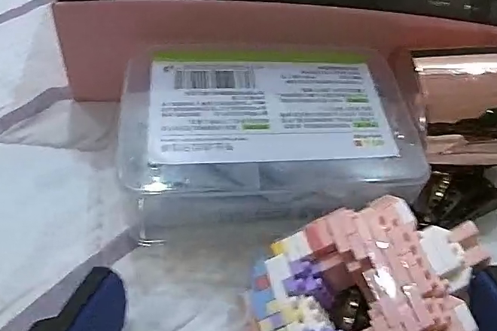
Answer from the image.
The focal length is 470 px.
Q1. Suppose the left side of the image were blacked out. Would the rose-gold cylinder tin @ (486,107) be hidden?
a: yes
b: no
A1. b

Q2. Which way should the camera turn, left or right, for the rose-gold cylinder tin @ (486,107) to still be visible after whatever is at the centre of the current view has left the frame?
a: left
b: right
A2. b

